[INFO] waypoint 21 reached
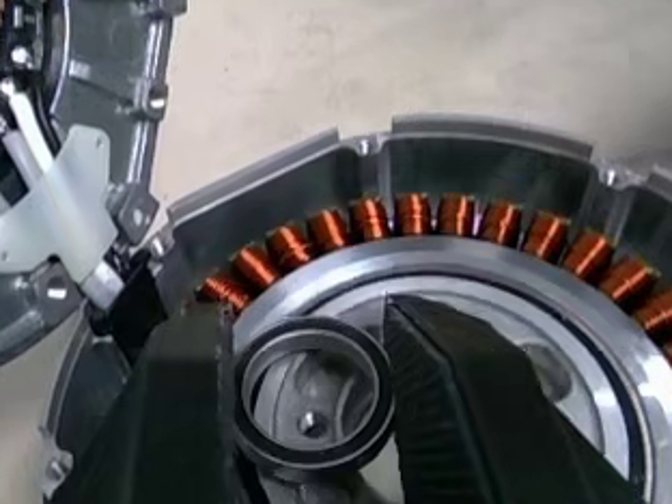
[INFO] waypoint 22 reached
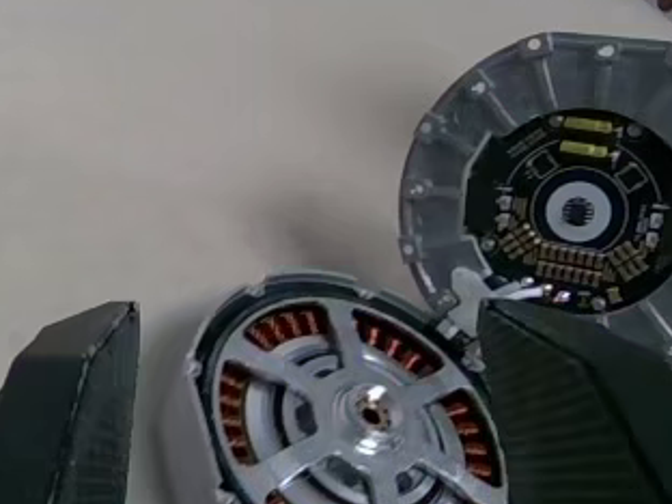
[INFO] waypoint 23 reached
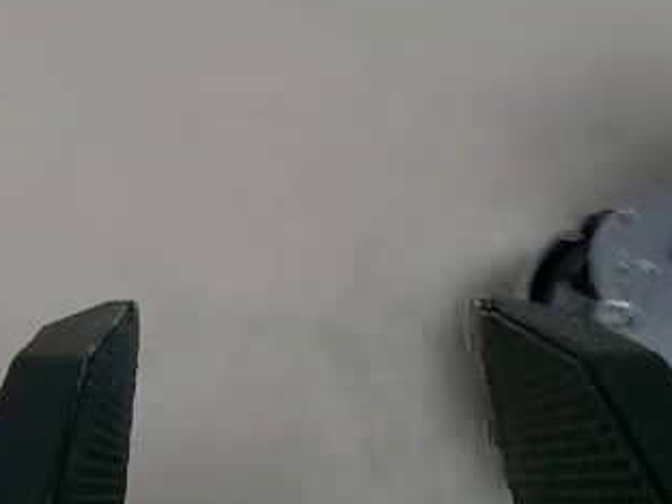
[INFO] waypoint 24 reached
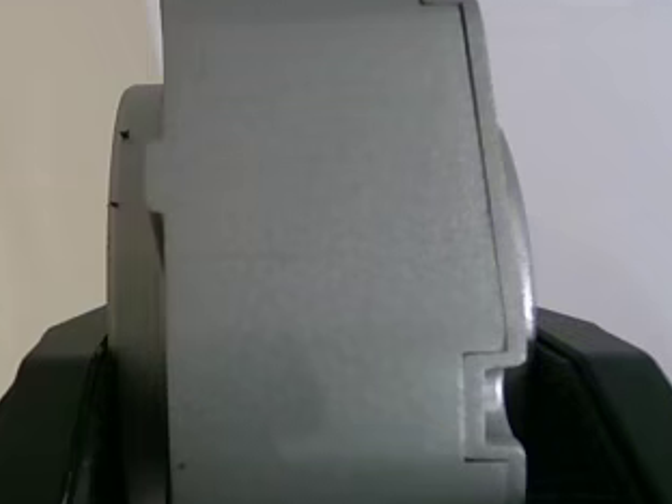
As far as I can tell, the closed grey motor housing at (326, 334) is 72 millimetres from the camera.
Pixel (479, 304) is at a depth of 75 millimetres.
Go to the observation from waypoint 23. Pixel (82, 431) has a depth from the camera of 71 millimetres.
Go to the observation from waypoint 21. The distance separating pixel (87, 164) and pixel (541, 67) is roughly 104 millimetres.
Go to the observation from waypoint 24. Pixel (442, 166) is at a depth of 79 millimetres.
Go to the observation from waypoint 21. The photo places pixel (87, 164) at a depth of 108 millimetres.
